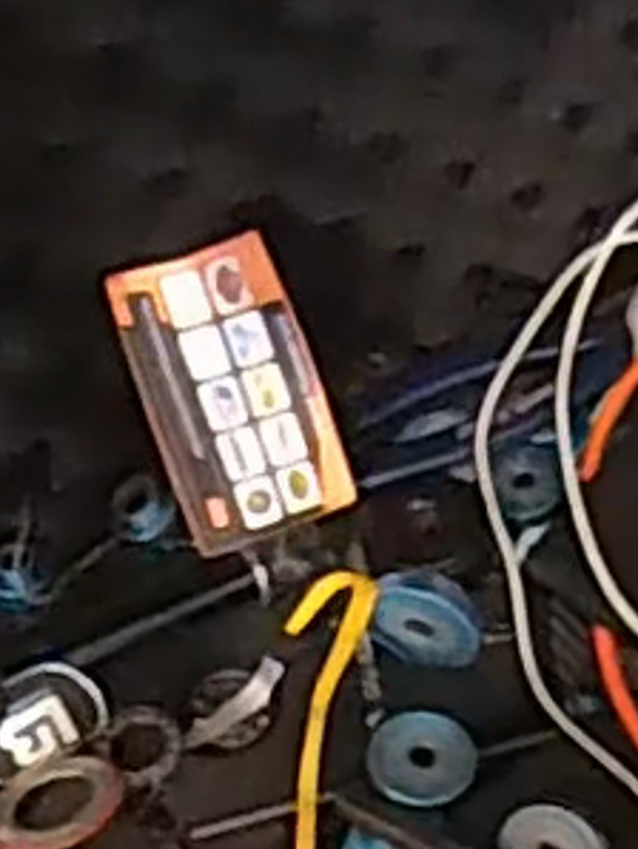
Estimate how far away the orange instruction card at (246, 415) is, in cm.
50.5
